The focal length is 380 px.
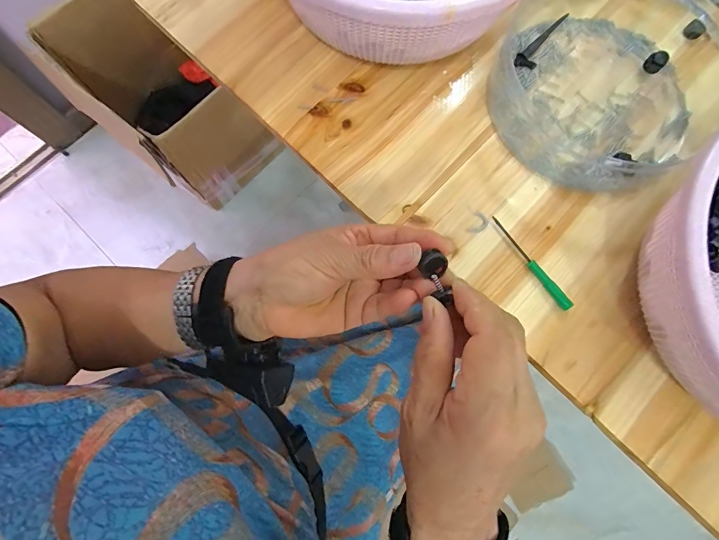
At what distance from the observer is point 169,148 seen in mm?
790

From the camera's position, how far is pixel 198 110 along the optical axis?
2.577 feet

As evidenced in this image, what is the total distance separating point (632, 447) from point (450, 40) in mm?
362

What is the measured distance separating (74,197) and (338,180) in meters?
1.21

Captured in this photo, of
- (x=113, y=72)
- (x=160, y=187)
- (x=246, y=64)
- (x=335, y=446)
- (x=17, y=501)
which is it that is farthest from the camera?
(x=160, y=187)

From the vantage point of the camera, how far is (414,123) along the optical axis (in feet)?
1.18

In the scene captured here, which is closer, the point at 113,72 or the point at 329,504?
the point at 329,504

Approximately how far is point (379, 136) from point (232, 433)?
0.30 m

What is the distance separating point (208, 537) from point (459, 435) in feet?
0.53

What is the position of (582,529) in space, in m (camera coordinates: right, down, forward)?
(0.589, 0.686, 0.997)

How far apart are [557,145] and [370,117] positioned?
0.18m

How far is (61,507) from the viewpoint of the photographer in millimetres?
167

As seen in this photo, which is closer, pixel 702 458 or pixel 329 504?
pixel 702 458

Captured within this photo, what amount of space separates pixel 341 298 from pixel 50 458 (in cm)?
17.3

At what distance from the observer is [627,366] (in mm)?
312

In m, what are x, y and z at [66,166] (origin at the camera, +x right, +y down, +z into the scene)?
(-0.918, -0.324, 1.183)

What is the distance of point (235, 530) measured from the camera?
23.5 centimetres

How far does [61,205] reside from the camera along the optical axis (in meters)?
1.16

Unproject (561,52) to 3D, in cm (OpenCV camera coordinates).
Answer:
(19.8, -21.3, 37.0)

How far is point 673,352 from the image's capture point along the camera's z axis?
0.901ft

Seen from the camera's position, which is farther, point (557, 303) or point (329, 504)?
point (329, 504)

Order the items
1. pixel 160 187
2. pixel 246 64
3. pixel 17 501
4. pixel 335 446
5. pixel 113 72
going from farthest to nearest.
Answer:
pixel 160 187
pixel 113 72
pixel 335 446
pixel 246 64
pixel 17 501

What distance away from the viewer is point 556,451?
1030 millimetres
